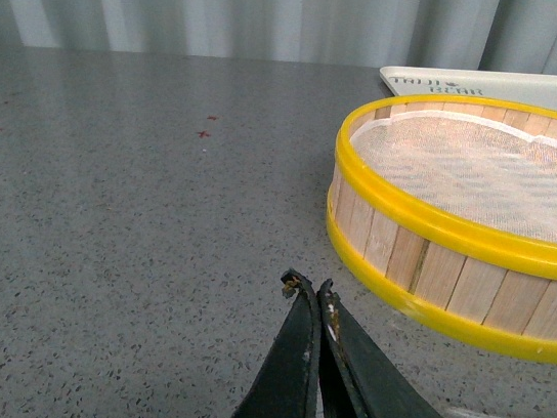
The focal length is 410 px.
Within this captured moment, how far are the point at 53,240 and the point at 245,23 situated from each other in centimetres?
54.9

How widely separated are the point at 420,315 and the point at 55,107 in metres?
0.453

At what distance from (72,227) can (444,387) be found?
0.808 feet

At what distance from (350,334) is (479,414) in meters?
0.142

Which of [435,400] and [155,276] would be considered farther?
[155,276]

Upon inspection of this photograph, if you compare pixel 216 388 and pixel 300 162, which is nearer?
pixel 216 388

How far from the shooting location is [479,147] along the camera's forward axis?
1.167 ft

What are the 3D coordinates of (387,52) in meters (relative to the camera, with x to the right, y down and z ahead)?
(0.185, -0.266, 0.701)

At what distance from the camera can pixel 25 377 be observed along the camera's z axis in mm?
180

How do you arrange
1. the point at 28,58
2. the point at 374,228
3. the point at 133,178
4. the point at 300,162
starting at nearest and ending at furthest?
1. the point at 374,228
2. the point at 133,178
3. the point at 300,162
4. the point at 28,58

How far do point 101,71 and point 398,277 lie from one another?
0.568 metres

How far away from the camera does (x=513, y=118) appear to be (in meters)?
0.350

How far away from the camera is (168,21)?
0.690m

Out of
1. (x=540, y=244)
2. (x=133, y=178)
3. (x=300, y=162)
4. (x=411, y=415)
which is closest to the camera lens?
(x=411, y=415)

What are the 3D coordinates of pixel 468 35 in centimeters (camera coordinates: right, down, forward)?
(30.8, -28.1, 66.8)

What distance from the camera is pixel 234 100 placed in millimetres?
522

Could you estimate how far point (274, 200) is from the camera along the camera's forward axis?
32.3 centimetres

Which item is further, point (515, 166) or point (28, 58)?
point (28, 58)

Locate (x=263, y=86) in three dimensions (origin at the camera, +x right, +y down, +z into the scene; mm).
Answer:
(-21, -174, 584)

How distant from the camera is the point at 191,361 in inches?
7.58

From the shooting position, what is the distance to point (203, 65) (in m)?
0.673

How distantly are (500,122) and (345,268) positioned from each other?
212 millimetres

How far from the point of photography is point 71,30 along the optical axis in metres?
0.701
